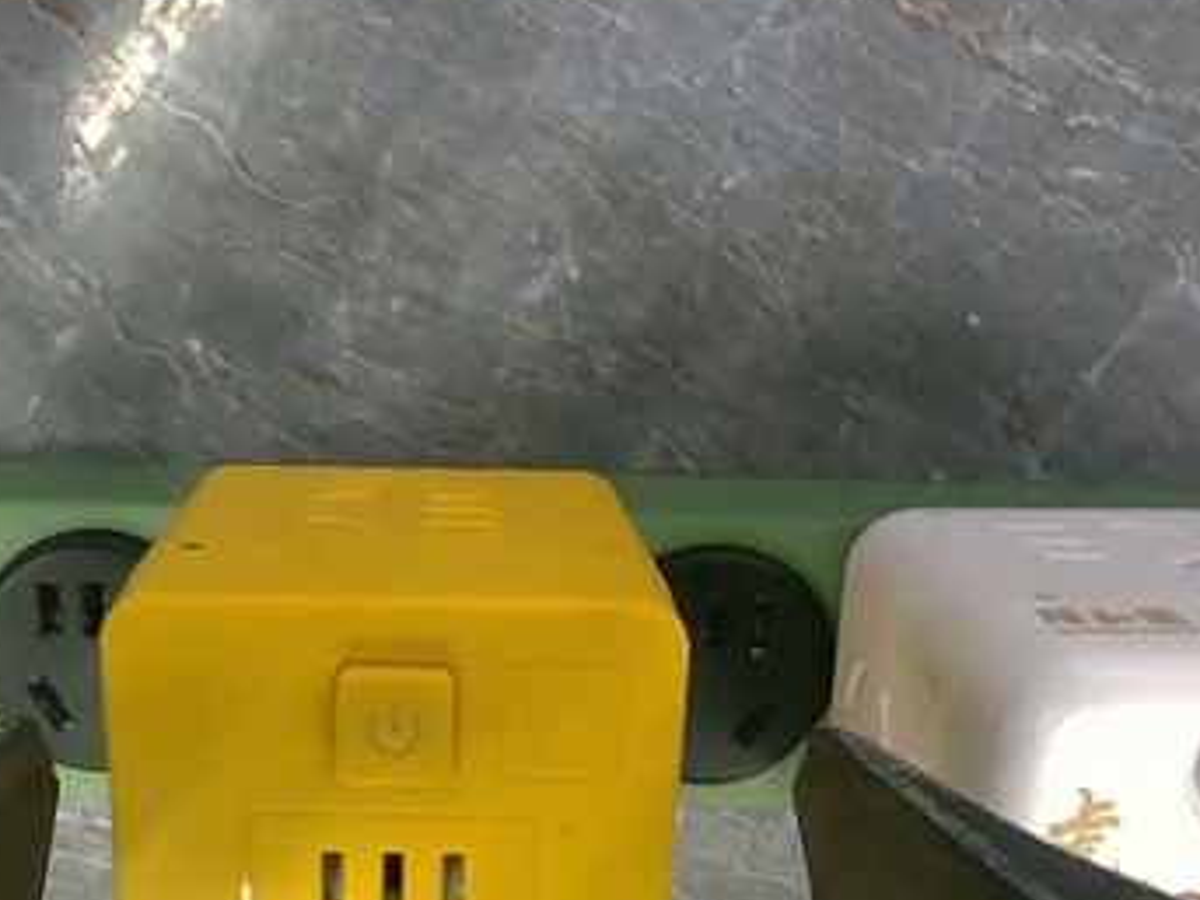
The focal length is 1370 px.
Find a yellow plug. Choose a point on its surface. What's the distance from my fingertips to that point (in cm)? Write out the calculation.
Where the fingertips would meet: at (423, 758), depth ≈ 14.9 cm
Yellow plug: at (397, 688), depth ≈ 13.6 cm
Ahead = object depth - fingertip depth = 13.6 - 14.9 = -1.3 cm
Right of the fingertips ≈ -0.2 cm
Down from the fingertips ≈ -0.9 cm
Total distance = sqrt(ahead^2 + right^2 + down^2) = sqrt((-1.3)^2 + (-0.2)^2 + (-0.9)^2) = 1.6 cm
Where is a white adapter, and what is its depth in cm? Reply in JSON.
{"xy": [1159, 688], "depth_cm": 13.9}
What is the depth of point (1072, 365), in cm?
22.0
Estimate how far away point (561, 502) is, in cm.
17.4
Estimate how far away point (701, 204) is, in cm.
21.3
